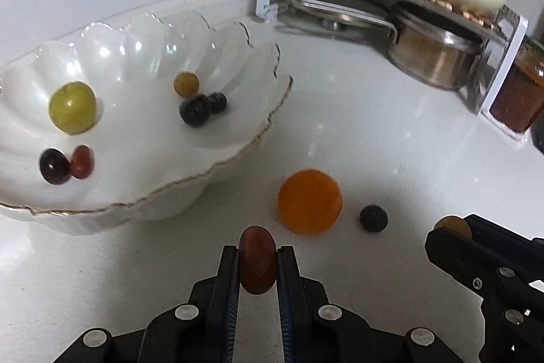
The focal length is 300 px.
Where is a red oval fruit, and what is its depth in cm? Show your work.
Location: (256, 244)
Opposite edges: (257, 225), (257, 294)
Size in the image = 294 − 225 = 69 px
Real size ≈ 2.9 cm
Depth = focal length × real size ÷ size in the image = 300 × 2.9 ÷ 69 = 12.6 cm
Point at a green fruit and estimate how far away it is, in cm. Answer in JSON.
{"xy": [73, 103], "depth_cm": 22.6}
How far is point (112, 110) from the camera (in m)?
0.281
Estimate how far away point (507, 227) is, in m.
0.229
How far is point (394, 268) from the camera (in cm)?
19.9
